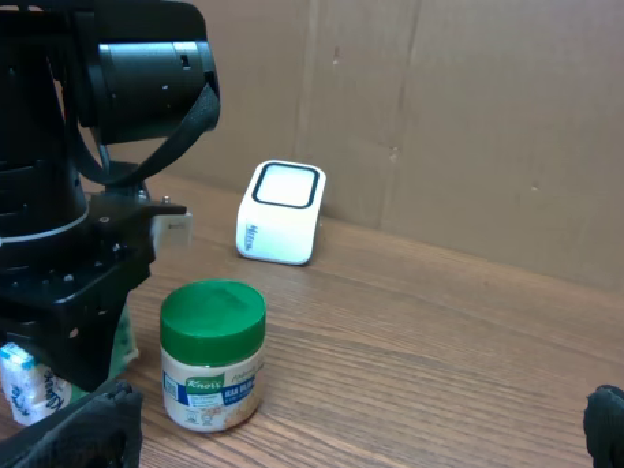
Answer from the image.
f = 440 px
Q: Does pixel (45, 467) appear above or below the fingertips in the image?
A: In the image, pixel (45, 467) is below the fingertips.
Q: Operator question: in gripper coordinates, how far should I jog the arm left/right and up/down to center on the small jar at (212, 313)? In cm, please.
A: It's 10.1 centimeters left and 8.2 centimeters down.
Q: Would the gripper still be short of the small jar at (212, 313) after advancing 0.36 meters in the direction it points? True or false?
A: false
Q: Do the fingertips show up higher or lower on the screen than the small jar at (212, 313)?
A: The fingertips are lower in the image.
